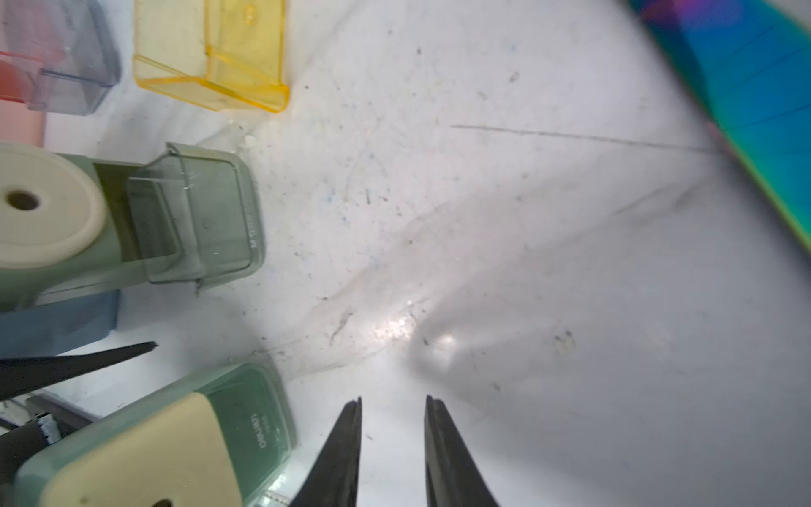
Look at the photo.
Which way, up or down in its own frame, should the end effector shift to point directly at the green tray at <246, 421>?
Down
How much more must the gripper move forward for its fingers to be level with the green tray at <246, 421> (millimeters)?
23 millimeters
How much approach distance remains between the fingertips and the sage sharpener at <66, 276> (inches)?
1.9 inches
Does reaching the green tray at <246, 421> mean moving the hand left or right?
Left
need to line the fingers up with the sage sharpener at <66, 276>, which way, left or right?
Left
